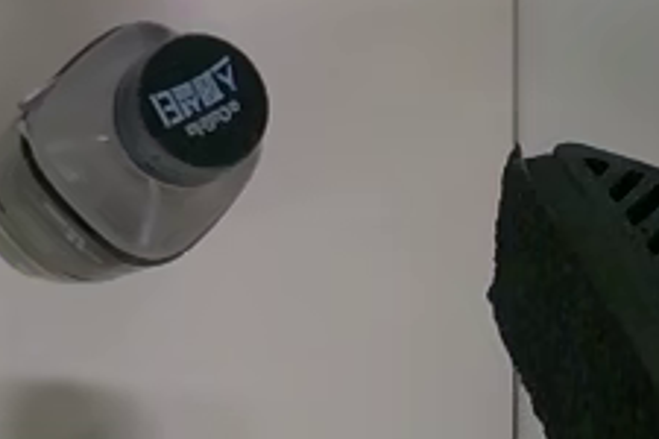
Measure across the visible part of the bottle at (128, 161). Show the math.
Physical size ≈ 6.4 cm
Edge pixels: (53, 78), (199, 239)
Size in pixels = √((199 - 53)² + (239 - 78)²) = 217 px
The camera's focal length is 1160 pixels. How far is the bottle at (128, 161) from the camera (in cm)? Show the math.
Depth = focal length · physical size / size in pixels = 1160 · 6.4 / 217 = 34.2 cm
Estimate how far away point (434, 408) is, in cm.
49.7
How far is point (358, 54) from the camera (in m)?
0.526
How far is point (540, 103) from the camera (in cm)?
53.4
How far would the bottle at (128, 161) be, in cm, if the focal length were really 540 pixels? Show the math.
Depth = focal length · physical size / size in pixels = 540 · 6.4 / 217 = 15.9 cm
